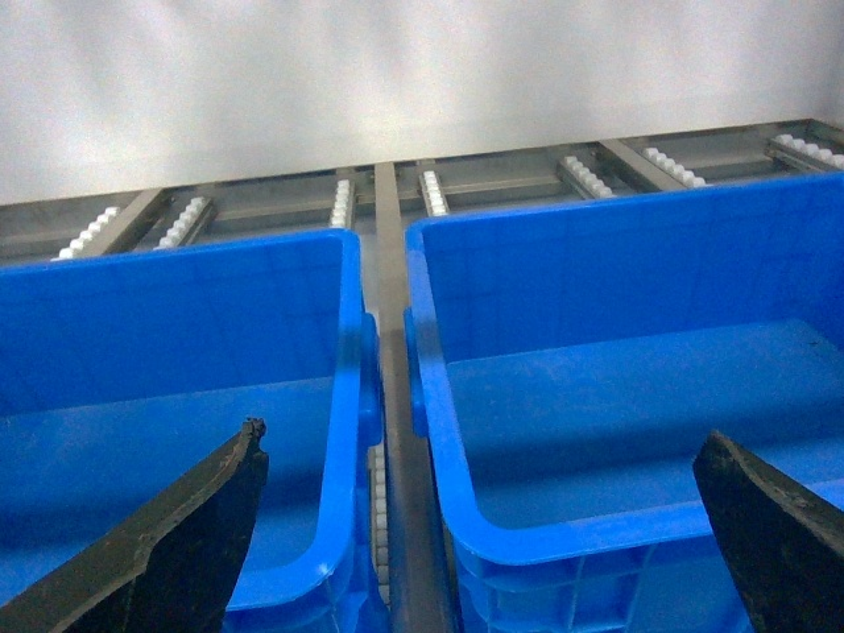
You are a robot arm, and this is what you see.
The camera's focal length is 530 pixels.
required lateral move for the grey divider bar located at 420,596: left
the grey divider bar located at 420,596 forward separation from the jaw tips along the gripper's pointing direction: 14 cm
